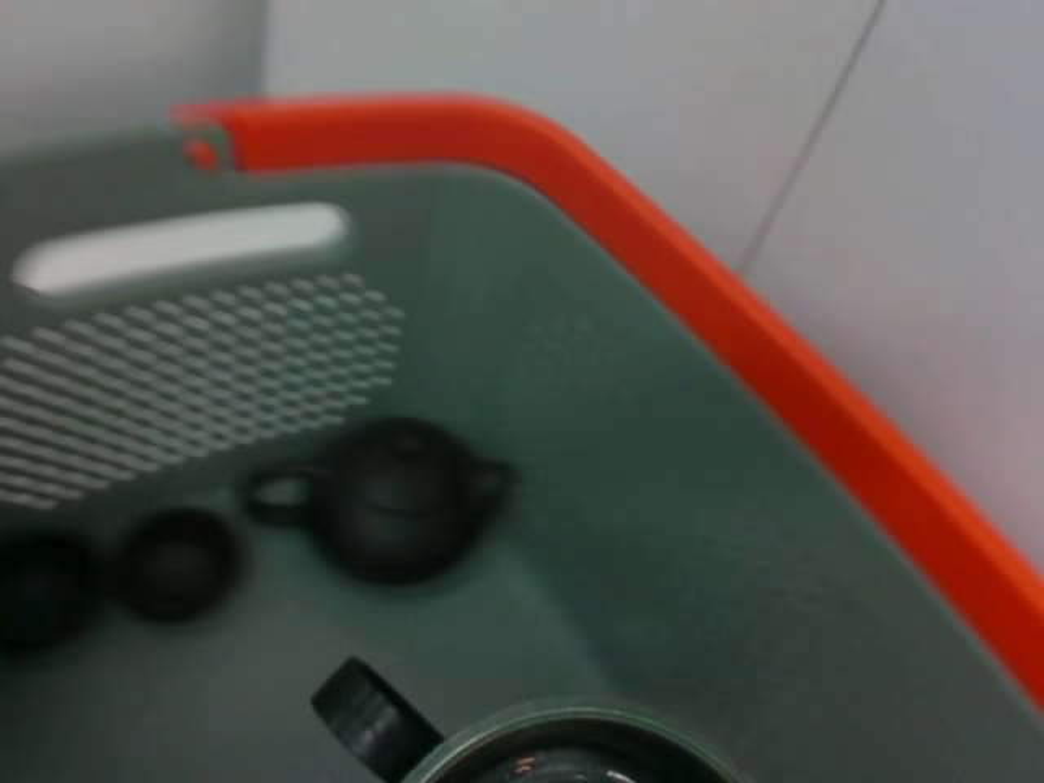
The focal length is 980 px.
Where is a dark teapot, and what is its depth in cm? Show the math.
Pixel: (400, 498)
Opposite edges: (334, 560), (417, 419)
Span in pixels = √((417 - 334)² + (560 - 419)²) = 164 px
True span ≈ 6.9 cm
Depth = focal length · true span / span in pixels = 980 · 6.9 / 164 = 41.2 cm
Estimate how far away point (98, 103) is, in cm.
61.6
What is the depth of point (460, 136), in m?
0.363
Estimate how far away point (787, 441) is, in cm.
31.3
